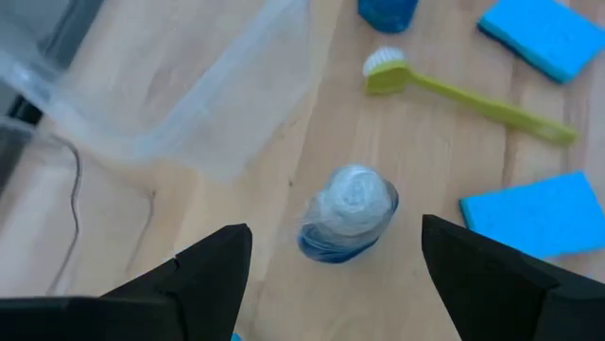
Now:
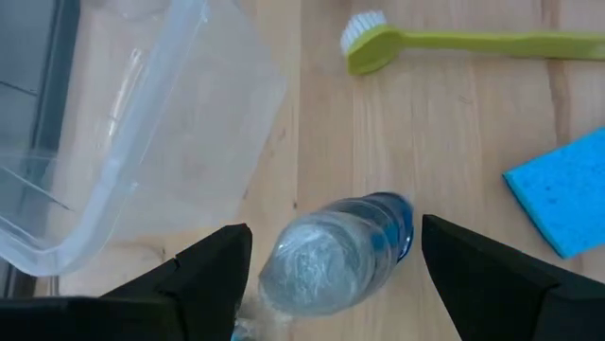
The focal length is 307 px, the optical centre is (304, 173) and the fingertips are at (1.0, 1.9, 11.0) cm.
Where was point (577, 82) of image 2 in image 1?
[522, 149]
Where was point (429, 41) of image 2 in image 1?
[431, 85]
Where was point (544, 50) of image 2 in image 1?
[508, 119]
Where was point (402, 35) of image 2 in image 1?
[412, 74]
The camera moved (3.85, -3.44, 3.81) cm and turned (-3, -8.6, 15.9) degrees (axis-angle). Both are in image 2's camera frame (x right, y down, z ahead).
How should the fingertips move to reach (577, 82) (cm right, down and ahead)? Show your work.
In image 1: (522, 149)
Lens distortion: small
With the camera's turn undone = (522, 149) rotated by (3, 8.6, -15.9) degrees = (582, 54)
Disparity in y = 54 - 82 = -28 px
Pixels from centre = 54 - 173 = -119 px
Depth = (focal length * move down - pixels from centre * move ahead) / disparity = (307 * (-3.44) - (-119) * 3.81) / (-28) = (-1056.08 - (-453.39)) / (-28) = -602.69 / (-28) = 21.5 cm
Right of the camera: about 19.3 cm
Down from the camera: about -6.4 cm
From the fingertips = (right, down, depth) - fingertips = (19.3, -6.4, 21.5) - (1.0, 1.9, 11.0) = (18.3, -8.3, 10.5) cm
Is that point where the fingertips would close? no
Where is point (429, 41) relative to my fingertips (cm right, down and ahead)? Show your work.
In image 1: (431, 85)
Lens distortion: small
With the camera's turn undone = (431, 85) rotated by (3, 8.6, -15.9) degrees = (456, 19)
Disparity in x = 456 - 429 = 27 px
Pixels from centre = 456 - 304 = 152 px
Depth = (focal length * move right - pixels from centre * move ahead) / disparity = (307 * 3.85 - 152 * 3.81) / 27 = (1181.95 - 579.12) / 27 = 602.83 / 27 = 22.3 cm
Right of the camera: about 9.2 cm
Down from the camera: about -9.7 cm
From the fingertips = (right, down, depth) - fingertips = (9.2, -9.7, 22.3) - (1.0, 1.9, 11.0) = (8.2, -11.6, 11.3) cm
Is that point where the fingertips would close? no
